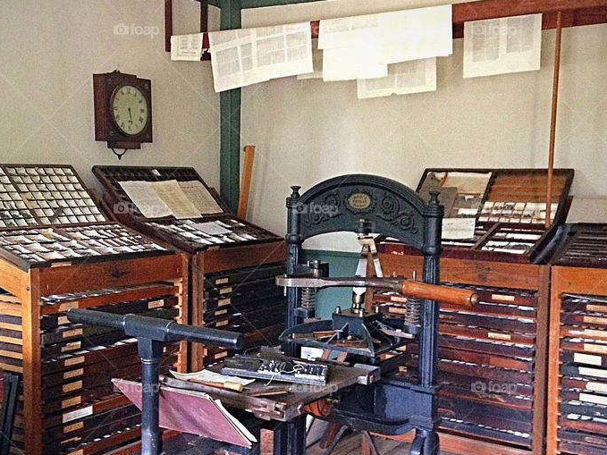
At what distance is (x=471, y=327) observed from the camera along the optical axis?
3919 millimetres

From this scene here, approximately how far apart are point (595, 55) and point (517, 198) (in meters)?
0.88

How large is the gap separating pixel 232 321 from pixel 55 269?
1324mm

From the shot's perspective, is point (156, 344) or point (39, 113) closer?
point (156, 344)

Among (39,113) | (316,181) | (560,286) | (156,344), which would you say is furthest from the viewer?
(316,181)

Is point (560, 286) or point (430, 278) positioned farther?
point (560, 286)

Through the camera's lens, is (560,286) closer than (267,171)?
Yes

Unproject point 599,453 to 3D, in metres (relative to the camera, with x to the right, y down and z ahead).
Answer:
(1.33, 1.02, 3.56)

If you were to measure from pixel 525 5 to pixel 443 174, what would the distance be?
1190mm

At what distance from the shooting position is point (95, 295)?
3.62 metres

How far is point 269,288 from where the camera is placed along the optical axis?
4.74 metres

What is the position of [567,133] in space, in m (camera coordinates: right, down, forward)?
(1.46, -0.52, 4.45)

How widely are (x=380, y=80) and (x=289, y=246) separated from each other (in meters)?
1.65

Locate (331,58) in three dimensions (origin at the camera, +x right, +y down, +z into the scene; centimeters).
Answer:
(15, -89, 426)

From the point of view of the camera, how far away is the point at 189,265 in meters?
4.14

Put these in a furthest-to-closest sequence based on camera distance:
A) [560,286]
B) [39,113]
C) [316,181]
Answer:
[316,181] > [39,113] > [560,286]

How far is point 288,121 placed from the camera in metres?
5.46

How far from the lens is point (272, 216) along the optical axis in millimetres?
5566

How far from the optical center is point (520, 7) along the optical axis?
3.75m

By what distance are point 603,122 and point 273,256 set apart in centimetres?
196

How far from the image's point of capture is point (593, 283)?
353cm

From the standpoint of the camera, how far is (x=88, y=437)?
3659 millimetres

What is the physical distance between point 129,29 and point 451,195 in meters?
2.13
